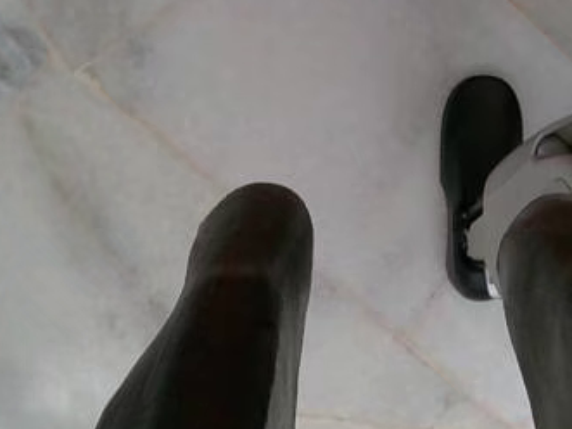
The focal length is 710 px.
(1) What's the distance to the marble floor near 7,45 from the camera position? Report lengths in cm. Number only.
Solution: 67.8
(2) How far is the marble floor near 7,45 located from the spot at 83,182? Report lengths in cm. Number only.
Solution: 14.5
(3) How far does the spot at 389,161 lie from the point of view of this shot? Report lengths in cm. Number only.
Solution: 63.6
